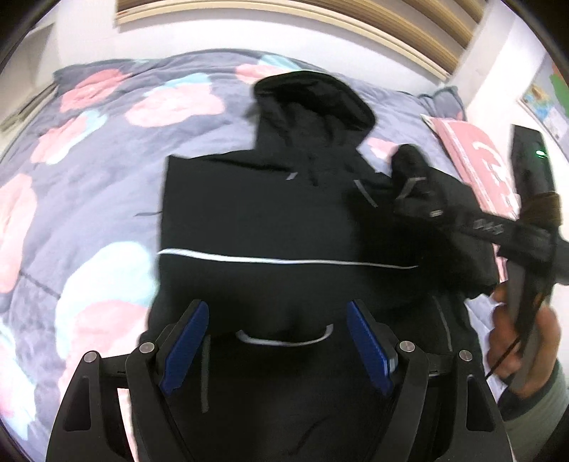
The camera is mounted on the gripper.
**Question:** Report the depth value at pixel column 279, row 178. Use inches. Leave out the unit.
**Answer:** 12.7

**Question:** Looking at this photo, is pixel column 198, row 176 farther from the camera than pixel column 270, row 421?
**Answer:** yes

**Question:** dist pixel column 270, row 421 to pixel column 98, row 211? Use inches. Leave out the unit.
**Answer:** 13.9

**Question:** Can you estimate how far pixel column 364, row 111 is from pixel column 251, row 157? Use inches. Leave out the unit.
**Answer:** 10.7

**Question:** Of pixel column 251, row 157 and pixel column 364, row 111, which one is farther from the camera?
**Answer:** pixel column 364, row 111

